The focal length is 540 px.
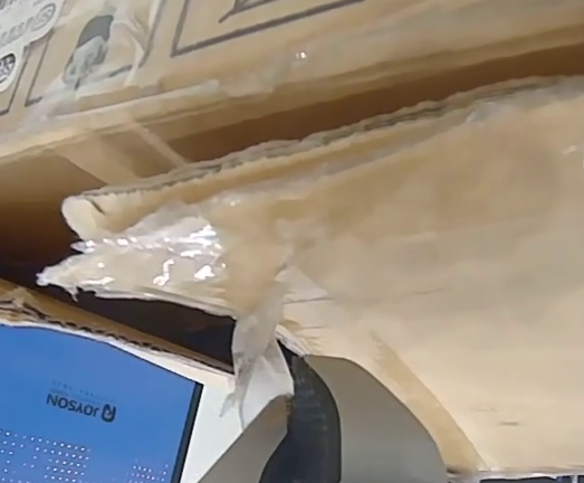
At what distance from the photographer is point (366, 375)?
4.46 inches

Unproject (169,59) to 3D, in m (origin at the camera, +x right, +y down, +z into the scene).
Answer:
(-0.019, -0.026, 0.090)

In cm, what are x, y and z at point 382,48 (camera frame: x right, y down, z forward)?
(1.1, -2.3, 7.2)

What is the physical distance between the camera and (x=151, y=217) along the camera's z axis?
0.096m

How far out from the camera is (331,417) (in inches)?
3.99

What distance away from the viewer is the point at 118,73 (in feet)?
0.317

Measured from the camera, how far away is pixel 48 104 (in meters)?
0.105

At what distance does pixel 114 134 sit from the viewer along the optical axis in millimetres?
96

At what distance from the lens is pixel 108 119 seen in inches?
3.68

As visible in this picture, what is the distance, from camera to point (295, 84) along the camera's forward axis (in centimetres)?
7.9

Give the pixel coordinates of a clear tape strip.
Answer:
[255,362]
